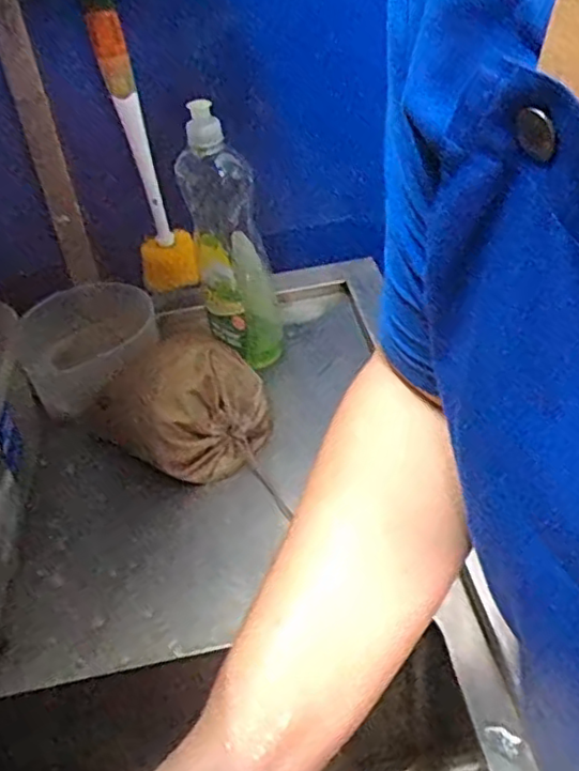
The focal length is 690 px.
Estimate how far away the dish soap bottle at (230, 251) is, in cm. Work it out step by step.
Edges: (196, 98), (258, 371)
Physical size ≈ 27.3 cm
Size in pixels = √((258 - 196)² + (371 - 98)²) = 280 px
Depth = focal length × physical size / size in pixels = 690 × 27.3 / 280 = 67.3 cm
